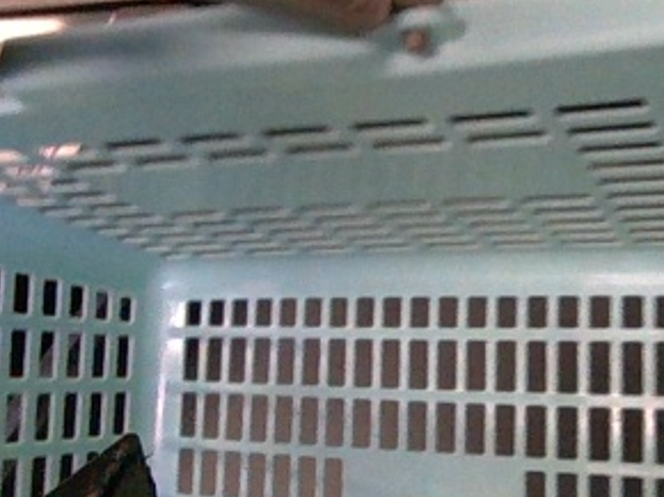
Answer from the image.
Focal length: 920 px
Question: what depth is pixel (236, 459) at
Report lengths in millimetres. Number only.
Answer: 448

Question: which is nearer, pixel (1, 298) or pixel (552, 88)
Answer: pixel (552, 88)

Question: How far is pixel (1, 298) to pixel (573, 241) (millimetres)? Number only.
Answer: 239

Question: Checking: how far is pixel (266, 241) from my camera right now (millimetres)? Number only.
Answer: 418

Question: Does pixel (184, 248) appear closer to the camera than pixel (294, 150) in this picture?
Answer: nope

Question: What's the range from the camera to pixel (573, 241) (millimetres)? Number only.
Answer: 369

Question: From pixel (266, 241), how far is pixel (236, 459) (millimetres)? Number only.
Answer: 111

